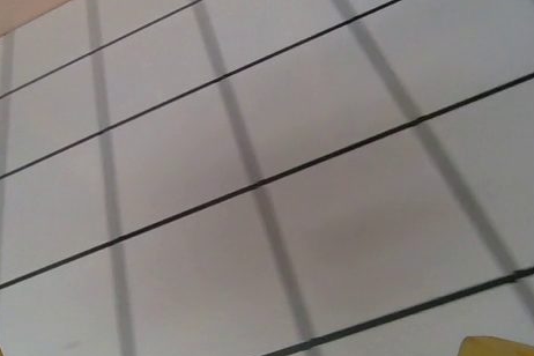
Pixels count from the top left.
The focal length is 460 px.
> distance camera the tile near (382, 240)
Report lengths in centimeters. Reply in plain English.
From the viewpoint of this photo, the tile near (382, 240) is 23.9 cm away.
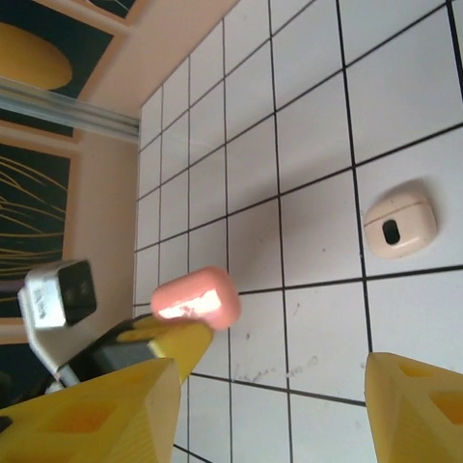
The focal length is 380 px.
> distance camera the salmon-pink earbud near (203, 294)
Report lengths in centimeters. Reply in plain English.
From the viewpoint of this photo, the salmon-pink earbud near (203, 294) is 25.0 cm away.
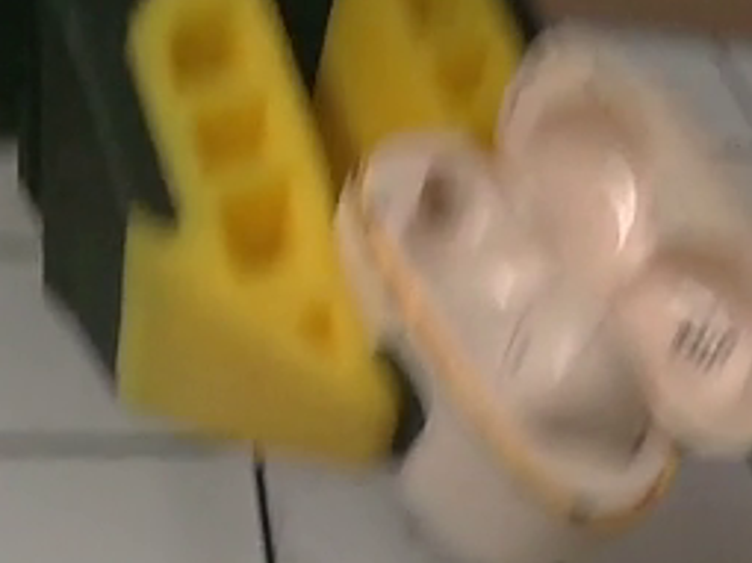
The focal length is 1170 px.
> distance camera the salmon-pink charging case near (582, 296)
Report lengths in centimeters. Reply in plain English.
From the viewpoint of this photo, the salmon-pink charging case near (582, 296) is 12.9 cm away.
